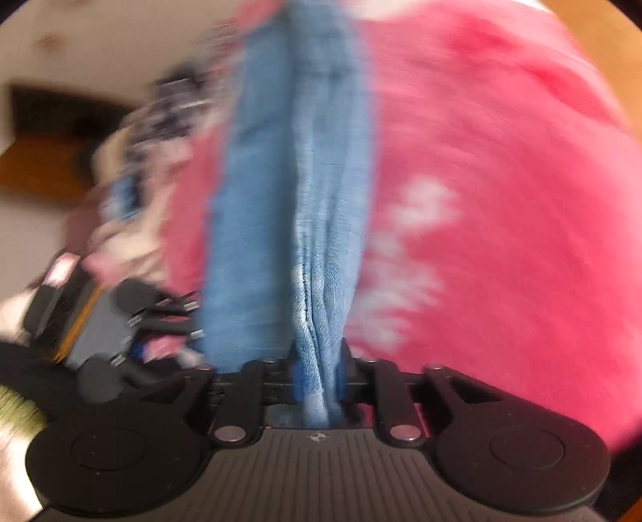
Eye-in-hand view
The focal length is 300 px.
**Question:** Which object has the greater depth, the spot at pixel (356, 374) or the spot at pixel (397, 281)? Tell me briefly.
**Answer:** Looks like the spot at pixel (397, 281).

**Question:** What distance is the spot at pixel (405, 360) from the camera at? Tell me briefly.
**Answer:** Roughly 0.15 m.

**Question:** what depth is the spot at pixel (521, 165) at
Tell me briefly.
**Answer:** The depth is 0.12 m.

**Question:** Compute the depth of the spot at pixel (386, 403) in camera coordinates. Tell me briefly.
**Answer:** It's about 0.07 m away.

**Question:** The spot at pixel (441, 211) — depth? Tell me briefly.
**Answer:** Looks like 0.15 m.

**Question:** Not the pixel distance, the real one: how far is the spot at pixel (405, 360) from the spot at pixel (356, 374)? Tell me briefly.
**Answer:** Around 0.07 m, point to point.

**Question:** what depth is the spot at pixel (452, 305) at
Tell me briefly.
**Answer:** Around 0.14 m.

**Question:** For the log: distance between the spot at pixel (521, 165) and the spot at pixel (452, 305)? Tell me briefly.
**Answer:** I'd say 0.08 m.

